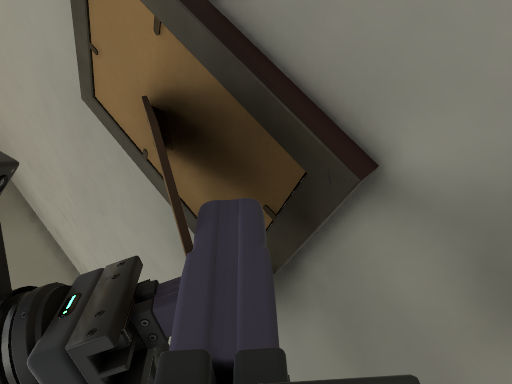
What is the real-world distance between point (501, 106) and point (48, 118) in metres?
0.437

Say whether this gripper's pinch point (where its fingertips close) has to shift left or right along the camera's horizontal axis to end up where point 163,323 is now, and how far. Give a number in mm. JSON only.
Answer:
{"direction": "left", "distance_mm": 38}

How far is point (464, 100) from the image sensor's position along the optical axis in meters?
0.106

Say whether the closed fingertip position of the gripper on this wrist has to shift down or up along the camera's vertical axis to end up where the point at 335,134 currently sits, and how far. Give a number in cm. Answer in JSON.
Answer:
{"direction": "up", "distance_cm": 2.9}

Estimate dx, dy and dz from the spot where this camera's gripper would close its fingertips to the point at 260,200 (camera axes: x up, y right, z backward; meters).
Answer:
(0.005, 0.010, -0.052)

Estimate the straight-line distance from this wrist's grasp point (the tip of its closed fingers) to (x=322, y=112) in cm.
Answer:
5.1

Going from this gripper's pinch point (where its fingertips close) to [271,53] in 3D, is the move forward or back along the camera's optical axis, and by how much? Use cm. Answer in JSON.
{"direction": "forward", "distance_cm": 1.9}

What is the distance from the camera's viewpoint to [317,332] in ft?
0.739

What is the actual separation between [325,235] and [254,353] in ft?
0.341

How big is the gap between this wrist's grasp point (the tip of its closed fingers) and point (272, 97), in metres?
0.046

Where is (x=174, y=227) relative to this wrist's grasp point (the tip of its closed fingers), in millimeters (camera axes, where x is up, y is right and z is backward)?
(-19, -56, -179)

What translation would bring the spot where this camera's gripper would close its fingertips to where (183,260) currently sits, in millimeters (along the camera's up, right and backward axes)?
(-49, -53, -201)

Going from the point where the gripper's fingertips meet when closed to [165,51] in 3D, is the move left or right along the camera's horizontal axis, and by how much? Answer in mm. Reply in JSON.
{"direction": "left", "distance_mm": 34}

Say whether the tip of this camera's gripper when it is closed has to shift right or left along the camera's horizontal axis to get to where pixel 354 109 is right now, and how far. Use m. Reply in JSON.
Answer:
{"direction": "right", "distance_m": 0.041}

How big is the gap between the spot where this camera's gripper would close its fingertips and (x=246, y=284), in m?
0.038

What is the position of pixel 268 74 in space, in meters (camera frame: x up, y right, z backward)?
(0.043, 0.005, -0.145)

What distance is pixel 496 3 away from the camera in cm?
9.1

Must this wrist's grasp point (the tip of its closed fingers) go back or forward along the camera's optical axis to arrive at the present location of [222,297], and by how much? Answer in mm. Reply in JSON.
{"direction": "back", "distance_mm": 36}

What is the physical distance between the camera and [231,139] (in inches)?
6.88

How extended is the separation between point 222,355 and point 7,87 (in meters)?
0.541
